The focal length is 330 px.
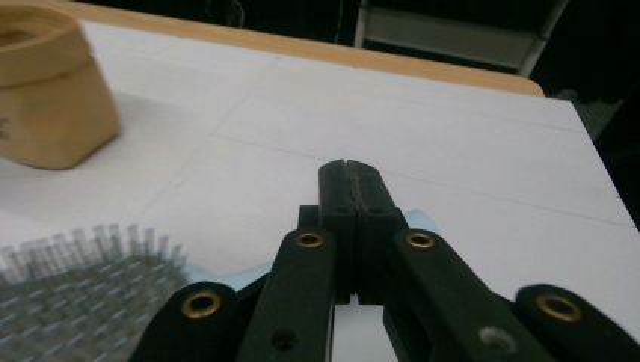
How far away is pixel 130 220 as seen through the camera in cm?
18.2

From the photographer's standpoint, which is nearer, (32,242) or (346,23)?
(32,242)

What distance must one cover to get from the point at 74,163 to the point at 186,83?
122mm

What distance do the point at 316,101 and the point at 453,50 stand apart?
1527 mm

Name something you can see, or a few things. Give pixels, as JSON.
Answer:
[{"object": "blue handle", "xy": [418, 220]}]

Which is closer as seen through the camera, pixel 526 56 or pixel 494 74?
pixel 494 74

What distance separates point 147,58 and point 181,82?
65 mm

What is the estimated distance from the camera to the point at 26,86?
0.556 feet

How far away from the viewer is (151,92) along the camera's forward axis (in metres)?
0.28

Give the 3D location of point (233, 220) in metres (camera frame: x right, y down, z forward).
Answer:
(-0.049, 0.023, 0.186)

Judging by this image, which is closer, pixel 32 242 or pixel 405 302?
pixel 405 302

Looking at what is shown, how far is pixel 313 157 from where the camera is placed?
0.23m

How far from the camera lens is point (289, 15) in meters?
1.55

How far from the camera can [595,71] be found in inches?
56.33

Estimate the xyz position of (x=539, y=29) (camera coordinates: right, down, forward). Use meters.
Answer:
(0.955, -0.657, 1.411)

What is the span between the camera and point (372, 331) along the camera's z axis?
146 mm

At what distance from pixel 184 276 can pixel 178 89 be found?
0.625 ft

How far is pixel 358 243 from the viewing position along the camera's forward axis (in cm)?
8.2
